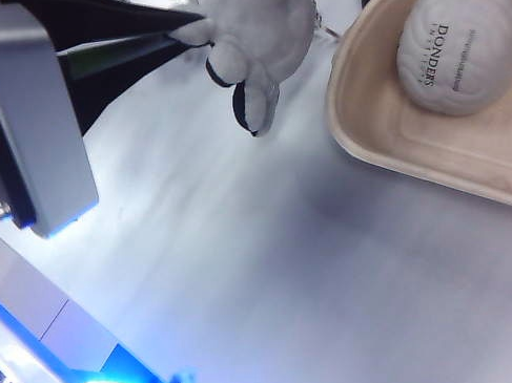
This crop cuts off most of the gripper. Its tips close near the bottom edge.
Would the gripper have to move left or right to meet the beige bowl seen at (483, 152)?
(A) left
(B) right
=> (B) right
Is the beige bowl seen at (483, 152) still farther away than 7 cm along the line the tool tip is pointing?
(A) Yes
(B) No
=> (A) Yes
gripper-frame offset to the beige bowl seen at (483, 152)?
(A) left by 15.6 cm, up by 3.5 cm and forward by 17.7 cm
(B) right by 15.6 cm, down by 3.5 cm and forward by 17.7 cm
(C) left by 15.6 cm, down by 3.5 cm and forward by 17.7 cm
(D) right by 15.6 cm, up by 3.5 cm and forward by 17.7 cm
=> (B) right by 15.6 cm, down by 3.5 cm and forward by 17.7 cm
